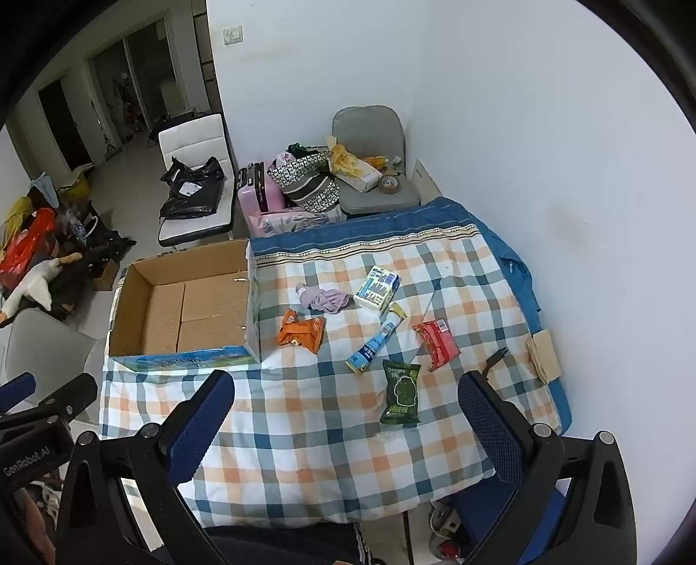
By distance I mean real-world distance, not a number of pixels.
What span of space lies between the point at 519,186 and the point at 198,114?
3.993 m

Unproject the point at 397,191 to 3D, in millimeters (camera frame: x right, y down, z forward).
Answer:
(259, -519, 1265)

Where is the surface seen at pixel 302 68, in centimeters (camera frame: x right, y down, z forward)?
(-21.2, -108.5, 93.4)

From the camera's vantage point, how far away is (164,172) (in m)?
2.198

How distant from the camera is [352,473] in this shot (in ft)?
1.354

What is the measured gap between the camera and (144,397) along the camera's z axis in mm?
444

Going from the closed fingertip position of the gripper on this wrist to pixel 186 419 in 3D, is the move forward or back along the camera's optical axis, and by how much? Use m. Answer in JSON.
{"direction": "back", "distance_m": 0.058}

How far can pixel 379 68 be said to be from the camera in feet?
3.131

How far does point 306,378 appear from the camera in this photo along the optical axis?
504mm

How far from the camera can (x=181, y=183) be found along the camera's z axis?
117.3 cm

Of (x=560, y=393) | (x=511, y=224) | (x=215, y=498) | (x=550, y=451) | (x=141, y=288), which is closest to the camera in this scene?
(x=550, y=451)

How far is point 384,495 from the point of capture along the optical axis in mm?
392

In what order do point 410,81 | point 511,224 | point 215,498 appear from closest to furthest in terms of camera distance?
1. point 215,498
2. point 511,224
3. point 410,81

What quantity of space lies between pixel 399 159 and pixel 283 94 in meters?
0.722

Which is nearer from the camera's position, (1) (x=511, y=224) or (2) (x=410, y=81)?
(1) (x=511, y=224)

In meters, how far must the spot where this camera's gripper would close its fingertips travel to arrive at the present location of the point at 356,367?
0.394

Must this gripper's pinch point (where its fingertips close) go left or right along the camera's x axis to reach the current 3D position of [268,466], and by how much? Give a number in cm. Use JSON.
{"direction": "left", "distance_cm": 14.7}

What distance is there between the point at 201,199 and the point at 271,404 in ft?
3.815

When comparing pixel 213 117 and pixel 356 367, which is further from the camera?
pixel 213 117

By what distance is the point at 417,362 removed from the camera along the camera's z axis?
529mm

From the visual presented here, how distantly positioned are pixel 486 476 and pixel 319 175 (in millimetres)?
1352

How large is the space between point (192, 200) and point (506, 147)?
54.58 inches

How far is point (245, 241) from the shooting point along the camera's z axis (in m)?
0.550

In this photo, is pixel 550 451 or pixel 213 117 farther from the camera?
pixel 213 117

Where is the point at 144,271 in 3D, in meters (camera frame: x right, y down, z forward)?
(-0.513, -0.059, 0.540)

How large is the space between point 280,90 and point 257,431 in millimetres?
1407

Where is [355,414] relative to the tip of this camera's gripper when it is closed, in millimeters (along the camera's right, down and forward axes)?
(15, 190, 343)
